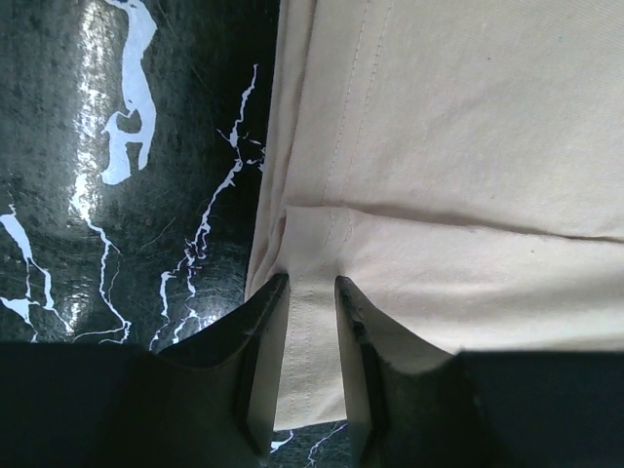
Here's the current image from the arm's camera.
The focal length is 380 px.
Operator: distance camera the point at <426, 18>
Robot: Roughly 5in
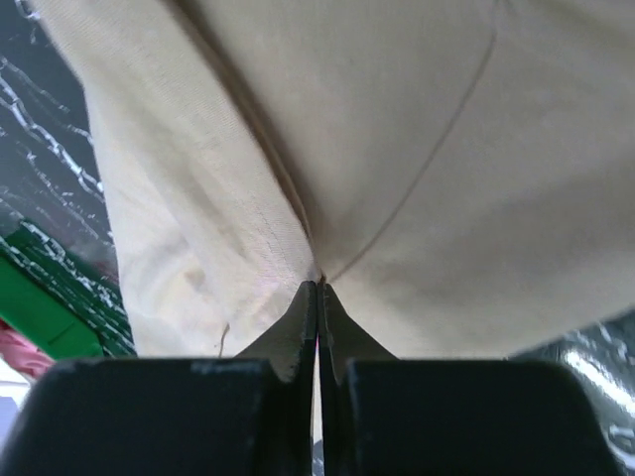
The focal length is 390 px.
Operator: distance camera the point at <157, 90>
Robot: Roughly 6in
